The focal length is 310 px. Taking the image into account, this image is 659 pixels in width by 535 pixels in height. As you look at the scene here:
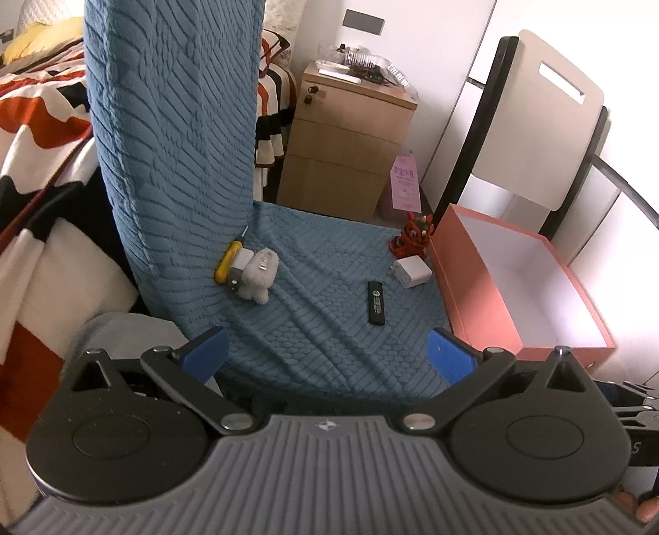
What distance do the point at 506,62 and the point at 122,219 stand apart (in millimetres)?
638

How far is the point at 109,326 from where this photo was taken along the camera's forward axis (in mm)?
218

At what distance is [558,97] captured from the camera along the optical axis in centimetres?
44.5

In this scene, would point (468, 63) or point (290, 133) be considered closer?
point (290, 133)

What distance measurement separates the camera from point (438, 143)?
149.5cm

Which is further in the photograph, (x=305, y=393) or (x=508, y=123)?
(x=508, y=123)

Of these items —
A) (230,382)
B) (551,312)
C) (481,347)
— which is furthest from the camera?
(551,312)

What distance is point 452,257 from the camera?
1.748 ft

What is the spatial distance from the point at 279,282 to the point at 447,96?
1.371 meters

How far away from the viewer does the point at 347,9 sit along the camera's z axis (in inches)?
41.17

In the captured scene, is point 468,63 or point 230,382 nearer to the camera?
point 230,382

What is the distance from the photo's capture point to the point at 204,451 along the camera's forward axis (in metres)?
0.048

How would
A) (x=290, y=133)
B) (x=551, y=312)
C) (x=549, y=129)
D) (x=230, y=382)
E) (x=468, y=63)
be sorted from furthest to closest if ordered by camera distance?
(x=468, y=63), (x=290, y=133), (x=551, y=312), (x=549, y=129), (x=230, y=382)

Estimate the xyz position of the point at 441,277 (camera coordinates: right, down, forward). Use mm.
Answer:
(213, 36, 552)

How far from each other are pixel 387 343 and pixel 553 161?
552 mm

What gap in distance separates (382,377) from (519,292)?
0.445 meters

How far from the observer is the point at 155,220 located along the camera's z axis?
22.0cm

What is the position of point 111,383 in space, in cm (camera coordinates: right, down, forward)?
(-6.0, 3.5, 6.4)

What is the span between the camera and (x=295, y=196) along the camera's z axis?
48.62 inches

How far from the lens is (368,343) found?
1.416 feet

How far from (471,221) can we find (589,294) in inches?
13.83

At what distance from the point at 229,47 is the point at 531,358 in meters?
0.568

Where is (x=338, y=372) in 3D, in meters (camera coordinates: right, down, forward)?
(0.013, 0.149, 0.385)
